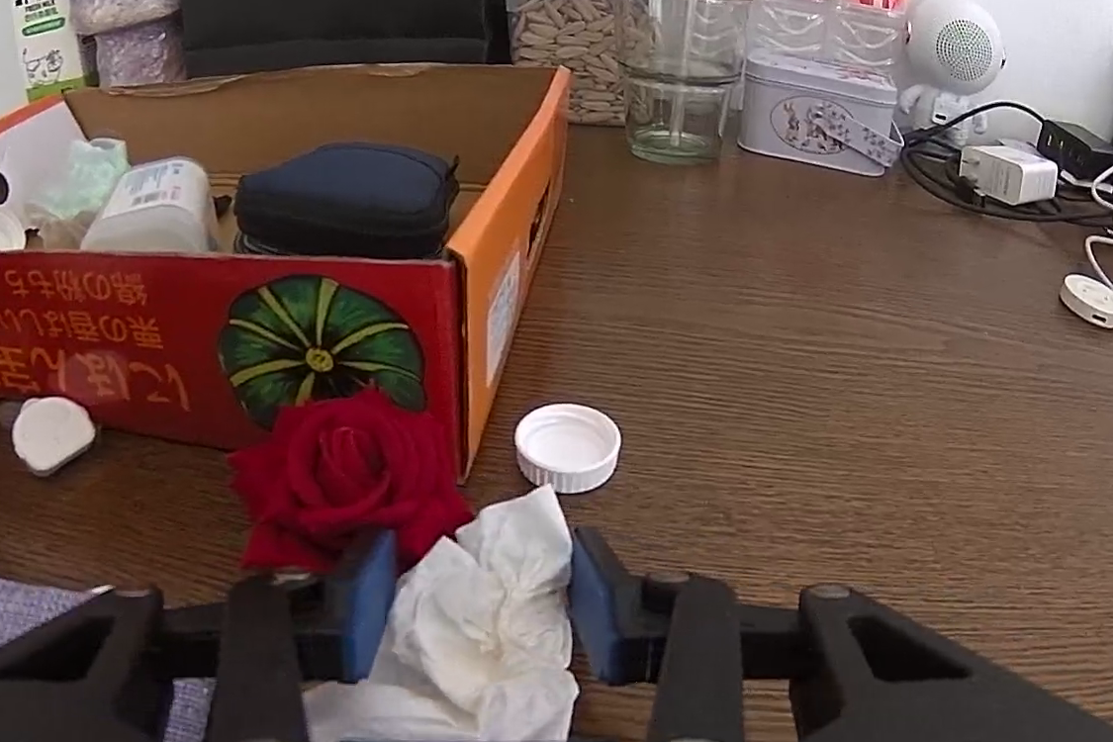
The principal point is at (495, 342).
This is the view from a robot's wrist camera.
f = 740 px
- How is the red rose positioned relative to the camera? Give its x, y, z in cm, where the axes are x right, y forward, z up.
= (-2.9, 15.0, -2.1)
